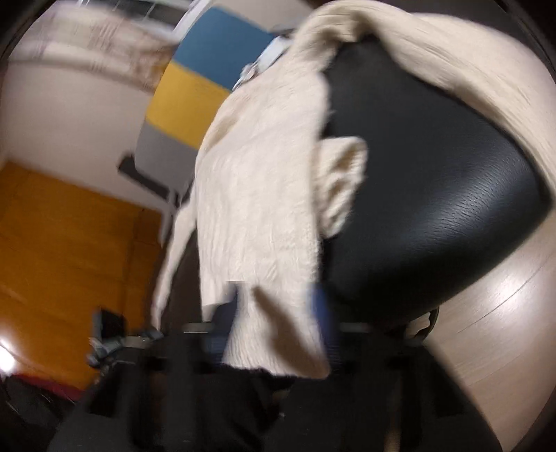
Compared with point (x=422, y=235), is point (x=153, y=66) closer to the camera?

No

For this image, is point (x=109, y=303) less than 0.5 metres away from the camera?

No

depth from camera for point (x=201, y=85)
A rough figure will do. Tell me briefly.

Point (x=201, y=85) appears at a camera distance of 0.83 metres.

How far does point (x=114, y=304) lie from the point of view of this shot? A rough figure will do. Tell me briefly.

Point (x=114, y=304) lies at roughly 1.05 metres from the camera.

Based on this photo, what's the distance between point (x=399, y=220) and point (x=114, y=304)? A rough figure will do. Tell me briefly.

The actual distance between point (x=399, y=220) and point (x=114, y=304) is close to 1.53 metres.

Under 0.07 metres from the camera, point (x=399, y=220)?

No

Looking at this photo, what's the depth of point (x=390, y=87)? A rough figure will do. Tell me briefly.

Relative to the camera, point (x=390, y=87) sits at a depth of 0.11 metres.

